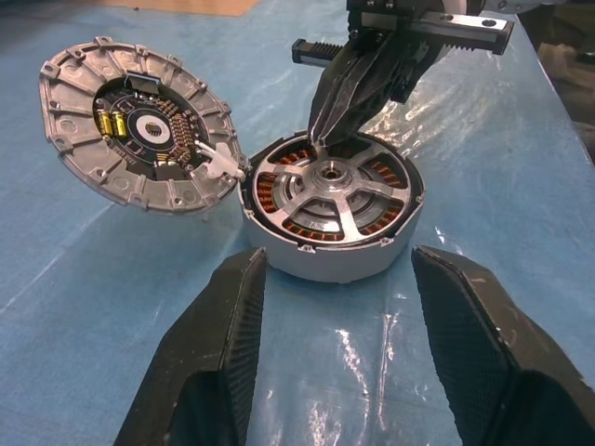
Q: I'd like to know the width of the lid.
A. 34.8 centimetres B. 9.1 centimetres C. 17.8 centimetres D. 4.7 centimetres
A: B. 9.1 centimetres
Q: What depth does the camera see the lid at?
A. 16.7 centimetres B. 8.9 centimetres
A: A. 16.7 centimetres
